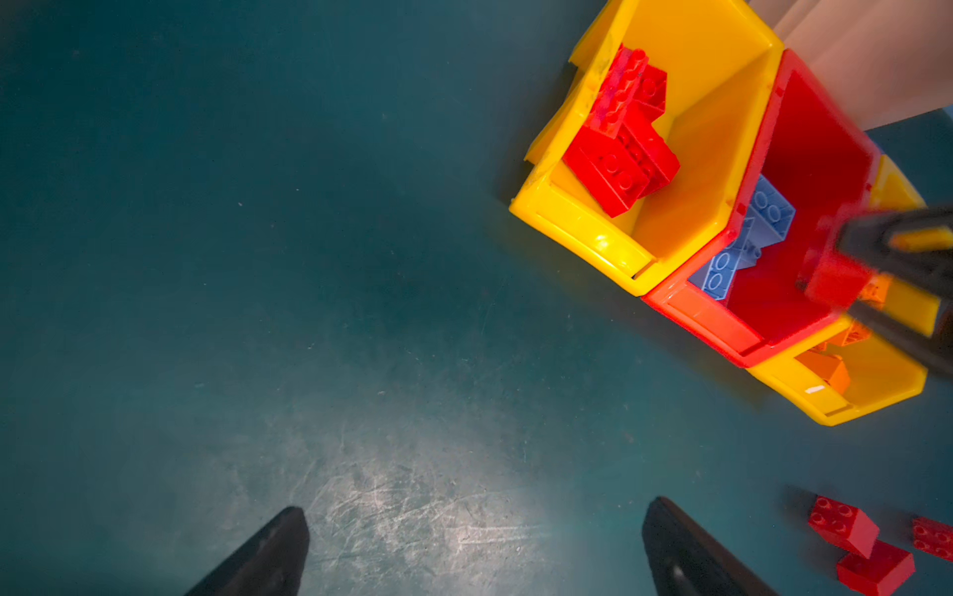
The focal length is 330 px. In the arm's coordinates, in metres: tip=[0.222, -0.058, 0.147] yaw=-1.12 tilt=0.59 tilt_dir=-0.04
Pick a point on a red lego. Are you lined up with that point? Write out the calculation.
Red lego: pixel (842, 524)
Spot straight below the gripper: (405, 411)
Offset right in the image: about 0.411 m
Offset up in the image: about -0.122 m
Image right, in the arm's axes = (cos(yaw), sin(yaw)) = (cos(-1.12), sin(-1.12)) = (0.436, -0.900)
Image up, in the arm's axes = (-sin(yaw), cos(yaw)) = (0.900, 0.436)
Move = offset right * image right + offset up * image up = 0.411 * (0.436, -0.900) + (-0.122) * (0.900, 0.436) = (0.069, -0.423) m
New position = tip + move = (0.222, -0.058) + (0.069, -0.423) = (0.291, -0.481) m
Distance to move = sqrt(0.069^2 + (-0.423)^2) = 0.429 m
Lined up (within 0.02 m)? 0.429 >= 0.02, so no
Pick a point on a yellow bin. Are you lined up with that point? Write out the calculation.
Yellow bin: pixel (710, 42)
Spot straight below the gripper: (405, 411)
Offset right in the image: about 0.204 m
Offset up in the image: about 0.240 m
Image right, in the arm's axes = (cos(yaw), sin(yaw)) = (cos(-1.12), sin(-1.12)) = (0.436, -0.900)
Image up, in the arm's axes = (-sin(yaw), cos(yaw)) = (0.900, 0.436)
Move = offset right * image right + offset up * image up = 0.204 * (0.436, -0.900) + 0.240 * (0.900, 0.436) = (0.305, -0.079) m
New position = tip + move = (0.222, -0.058) + (0.305, -0.079) = (0.527, -0.137) m
Distance to move = sqrt(0.305^2 + (-0.079)^2) = 0.315 m
Lined up (within 0.02 m)? 0.315 >= 0.02, so no
